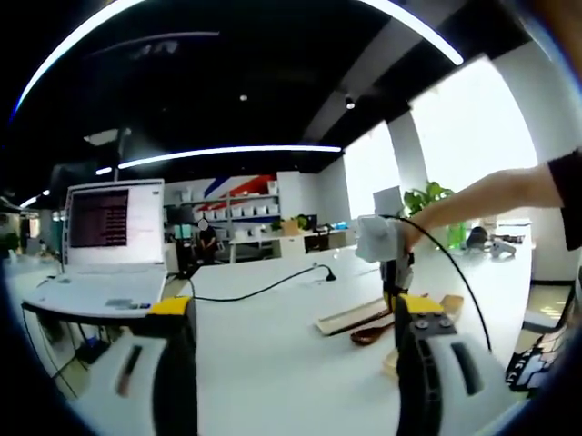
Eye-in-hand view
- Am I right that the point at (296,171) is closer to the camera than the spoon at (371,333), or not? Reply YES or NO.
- NO
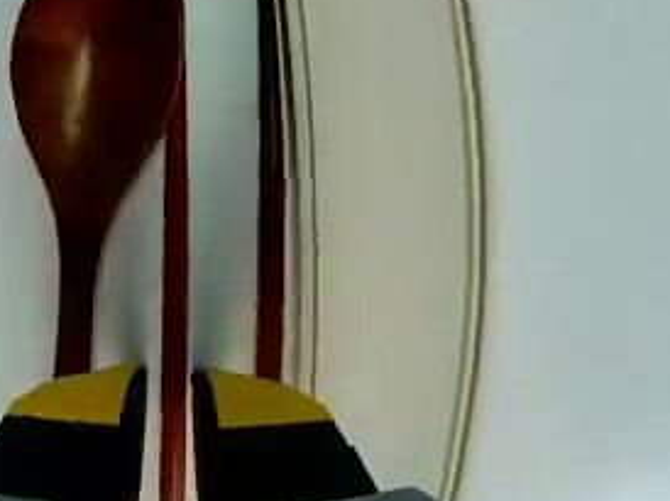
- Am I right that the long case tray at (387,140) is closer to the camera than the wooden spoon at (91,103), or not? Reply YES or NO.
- NO
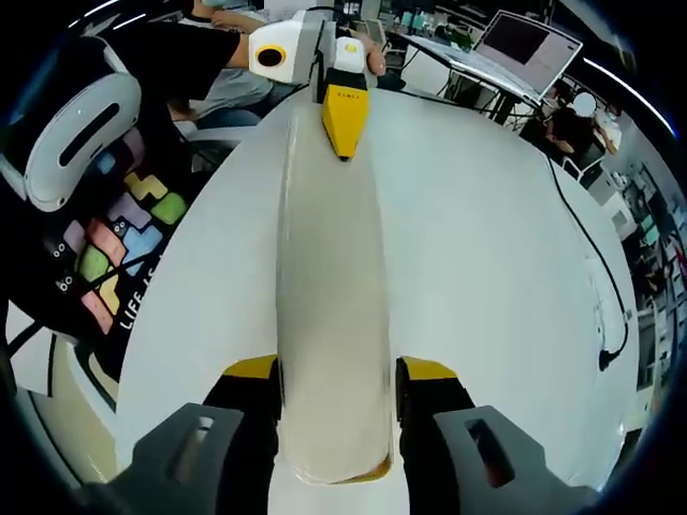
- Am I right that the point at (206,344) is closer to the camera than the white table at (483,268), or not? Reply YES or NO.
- YES
